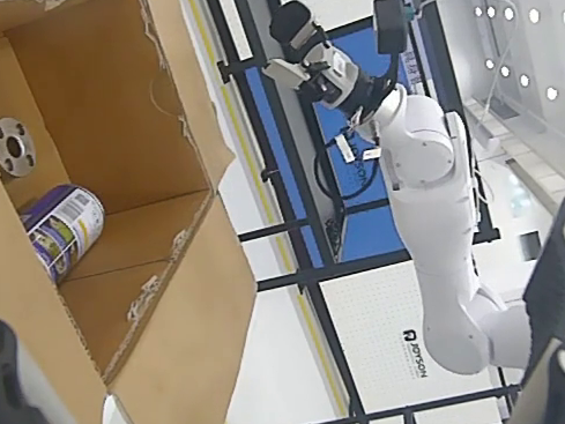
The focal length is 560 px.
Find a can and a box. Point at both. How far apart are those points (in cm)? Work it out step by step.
Can: at (65, 221), depth ≈ 47.9 cm
Box: at (29, 43), depth ≈ 55.4 cm
Gap in the image plane ≈ 18.7 cm
Depth gap = 55.4 − 47.9 = 7.5 cm
Distance = √(gap in the image plane² + depth gap²) = √(18.7² + 7.5²) = 20.1 cm
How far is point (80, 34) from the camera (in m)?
0.547
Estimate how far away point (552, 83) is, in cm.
613.1
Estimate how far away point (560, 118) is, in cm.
610.8
